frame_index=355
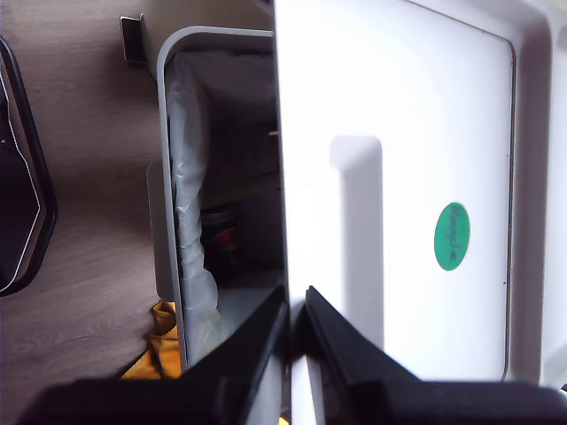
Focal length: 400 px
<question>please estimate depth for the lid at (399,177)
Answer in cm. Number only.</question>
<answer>18.1</answer>
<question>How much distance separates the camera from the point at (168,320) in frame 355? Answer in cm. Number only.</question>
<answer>90.3</answer>
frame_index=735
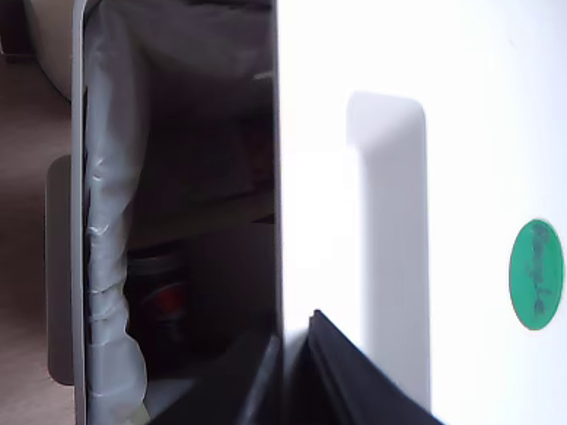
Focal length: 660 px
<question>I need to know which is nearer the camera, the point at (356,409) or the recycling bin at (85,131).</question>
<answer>point at (356,409)</answer>
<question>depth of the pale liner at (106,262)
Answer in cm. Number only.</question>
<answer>26.4</answer>
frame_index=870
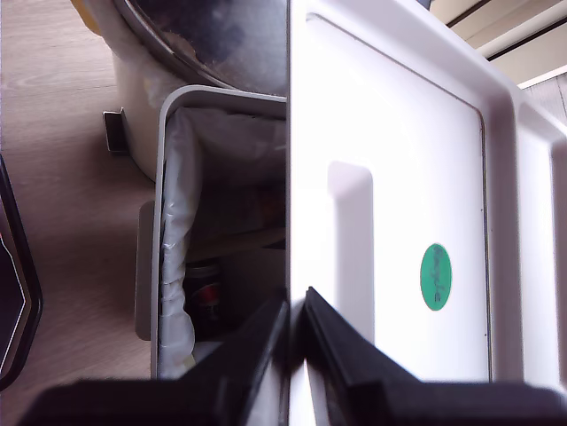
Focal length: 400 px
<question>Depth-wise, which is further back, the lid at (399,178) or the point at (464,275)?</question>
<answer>point at (464,275)</answer>
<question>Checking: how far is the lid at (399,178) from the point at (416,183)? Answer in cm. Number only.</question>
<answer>1.4</answer>
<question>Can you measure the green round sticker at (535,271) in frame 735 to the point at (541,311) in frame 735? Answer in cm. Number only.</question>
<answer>1.3</answer>
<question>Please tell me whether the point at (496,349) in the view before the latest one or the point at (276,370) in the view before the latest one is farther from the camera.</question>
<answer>point at (496,349) in the view before the latest one</answer>
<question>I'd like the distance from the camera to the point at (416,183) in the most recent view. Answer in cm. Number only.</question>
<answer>19.5</answer>
